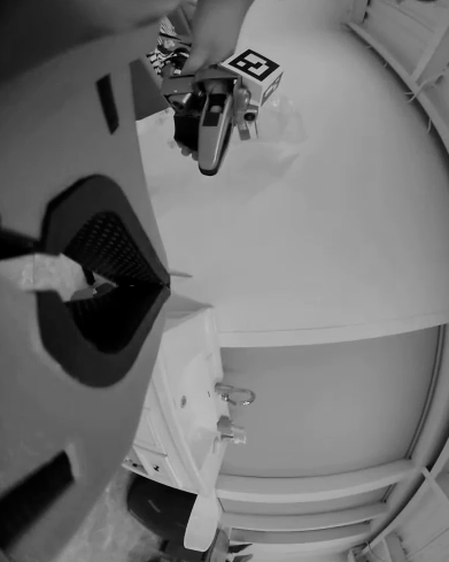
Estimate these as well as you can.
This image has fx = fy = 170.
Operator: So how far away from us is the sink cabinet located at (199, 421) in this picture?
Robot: 96 cm
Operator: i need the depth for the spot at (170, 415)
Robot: 58 cm
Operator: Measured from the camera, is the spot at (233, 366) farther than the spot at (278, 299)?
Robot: yes
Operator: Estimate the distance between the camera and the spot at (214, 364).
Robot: 102 cm
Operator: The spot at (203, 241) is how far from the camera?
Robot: 110 cm
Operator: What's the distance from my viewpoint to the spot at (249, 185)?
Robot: 102 cm
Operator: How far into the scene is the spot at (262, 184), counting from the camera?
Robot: 100 cm
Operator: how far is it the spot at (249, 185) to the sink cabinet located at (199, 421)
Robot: 156 cm
